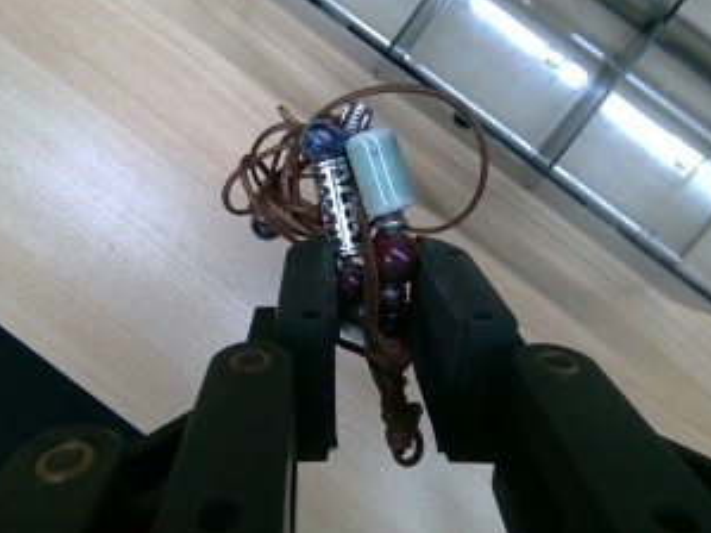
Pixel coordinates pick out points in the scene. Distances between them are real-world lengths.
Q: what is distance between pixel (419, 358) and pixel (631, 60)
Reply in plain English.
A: The Euclidean distance from pixel (419, 358) to pixel (631, 60) measures 5.5in.
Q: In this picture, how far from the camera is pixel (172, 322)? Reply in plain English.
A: Relative to the camera, pixel (172, 322) sits at a depth of 7.5in.
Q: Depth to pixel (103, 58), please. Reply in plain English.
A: The depth of pixel (103, 58) is 7.2in.
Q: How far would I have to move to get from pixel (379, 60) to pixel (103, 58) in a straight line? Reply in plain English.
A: Taking depth into account, pixel (379, 60) and pixel (103, 58) are 3.9in apart.
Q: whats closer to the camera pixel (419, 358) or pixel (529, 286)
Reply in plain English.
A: Between pixel (529, 286) and pixel (419, 358), the nearer to the camera turns out to be pixel (419, 358).
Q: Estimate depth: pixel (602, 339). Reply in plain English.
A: The camera is separated from pixel (602, 339) by 7.3in.
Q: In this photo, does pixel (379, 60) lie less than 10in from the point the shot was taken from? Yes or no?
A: yes
